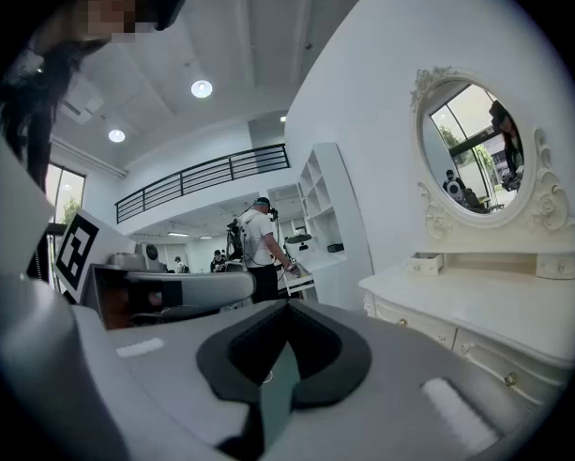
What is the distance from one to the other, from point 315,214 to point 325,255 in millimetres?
532

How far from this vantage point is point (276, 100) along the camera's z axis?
10.352 ft

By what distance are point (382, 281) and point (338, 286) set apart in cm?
64.1

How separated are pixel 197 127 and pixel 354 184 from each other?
460.1 centimetres

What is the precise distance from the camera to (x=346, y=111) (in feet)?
3.15

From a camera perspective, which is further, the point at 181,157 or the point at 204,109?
the point at 181,157

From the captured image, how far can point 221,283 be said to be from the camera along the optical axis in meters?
0.10

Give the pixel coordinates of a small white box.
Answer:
(427,263)

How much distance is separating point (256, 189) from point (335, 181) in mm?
2500

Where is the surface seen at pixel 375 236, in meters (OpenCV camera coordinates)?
(0.756, 0.049, 1.097)

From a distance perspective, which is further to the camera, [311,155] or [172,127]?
[172,127]

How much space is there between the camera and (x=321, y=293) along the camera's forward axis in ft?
3.80

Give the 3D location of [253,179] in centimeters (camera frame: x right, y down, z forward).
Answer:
(-84.7, -127.0, 338.0)

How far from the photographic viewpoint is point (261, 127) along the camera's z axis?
3.82m

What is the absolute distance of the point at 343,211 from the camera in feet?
4.03

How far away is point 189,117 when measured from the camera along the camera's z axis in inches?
112.36

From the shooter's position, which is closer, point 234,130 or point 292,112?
point 292,112

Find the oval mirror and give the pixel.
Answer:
(471,145)

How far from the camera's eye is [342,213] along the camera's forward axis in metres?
1.23
